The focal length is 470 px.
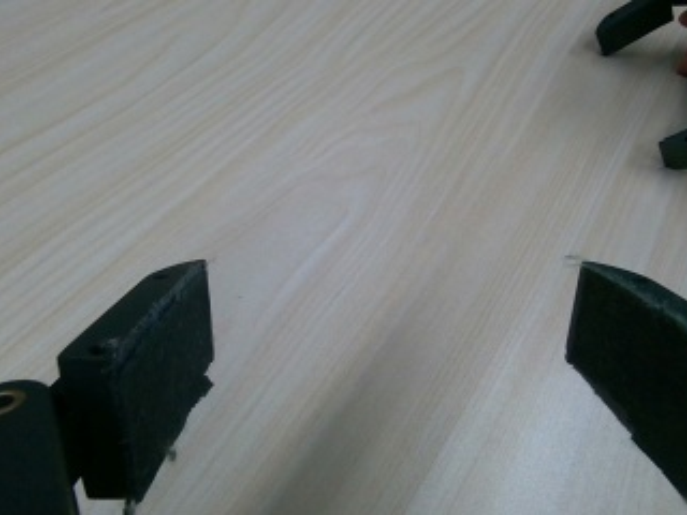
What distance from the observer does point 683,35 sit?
1.021 ft

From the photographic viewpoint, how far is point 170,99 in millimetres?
235

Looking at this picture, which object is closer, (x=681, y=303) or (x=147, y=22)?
(x=681, y=303)

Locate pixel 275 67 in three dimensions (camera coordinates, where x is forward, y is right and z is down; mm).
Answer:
(255, -37, -104)

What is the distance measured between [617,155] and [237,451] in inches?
9.25

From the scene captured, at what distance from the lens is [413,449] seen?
16.0 cm

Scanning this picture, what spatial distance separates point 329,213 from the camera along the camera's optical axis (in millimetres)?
208

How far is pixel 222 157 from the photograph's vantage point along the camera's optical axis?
0.22m

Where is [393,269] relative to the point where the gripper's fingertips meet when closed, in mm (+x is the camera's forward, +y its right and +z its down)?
(82, 10, -3)

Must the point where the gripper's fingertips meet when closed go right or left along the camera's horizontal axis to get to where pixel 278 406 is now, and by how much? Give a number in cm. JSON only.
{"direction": "left", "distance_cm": 3.4}

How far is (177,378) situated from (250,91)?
0.644 ft

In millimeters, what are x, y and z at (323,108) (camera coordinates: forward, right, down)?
(242, -11, -77)

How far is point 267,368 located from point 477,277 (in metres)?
0.09

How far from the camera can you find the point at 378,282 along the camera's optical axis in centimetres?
19.2

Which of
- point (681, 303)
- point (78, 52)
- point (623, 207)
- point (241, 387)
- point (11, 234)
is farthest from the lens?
point (78, 52)

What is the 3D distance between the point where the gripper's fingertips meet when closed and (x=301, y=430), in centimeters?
7.4

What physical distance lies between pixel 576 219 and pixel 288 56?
0.17 meters

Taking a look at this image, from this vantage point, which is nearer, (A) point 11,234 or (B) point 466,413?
(B) point 466,413

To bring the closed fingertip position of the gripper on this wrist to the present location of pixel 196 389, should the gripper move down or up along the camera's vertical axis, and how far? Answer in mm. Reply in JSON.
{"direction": "down", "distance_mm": 18}

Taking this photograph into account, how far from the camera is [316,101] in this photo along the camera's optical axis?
0.24 meters

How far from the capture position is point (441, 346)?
0.18 metres

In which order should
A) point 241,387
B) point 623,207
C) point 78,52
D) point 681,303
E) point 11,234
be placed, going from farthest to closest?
1. point 78,52
2. point 623,207
3. point 11,234
4. point 241,387
5. point 681,303

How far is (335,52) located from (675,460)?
0.831 feet

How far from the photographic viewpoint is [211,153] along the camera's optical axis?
219 mm

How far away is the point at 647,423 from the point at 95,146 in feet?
0.75

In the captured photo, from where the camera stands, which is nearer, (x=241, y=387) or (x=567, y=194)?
(x=241, y=387)

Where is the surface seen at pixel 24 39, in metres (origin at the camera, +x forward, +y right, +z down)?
(0.248, -0.169, -0.116)
